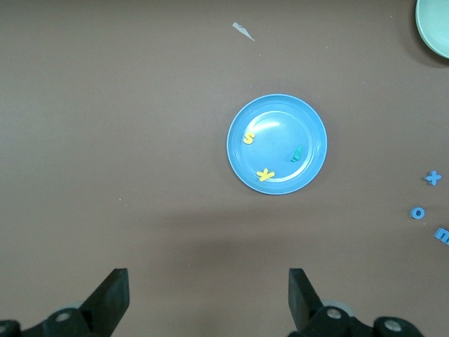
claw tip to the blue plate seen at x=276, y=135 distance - 43 centimetres
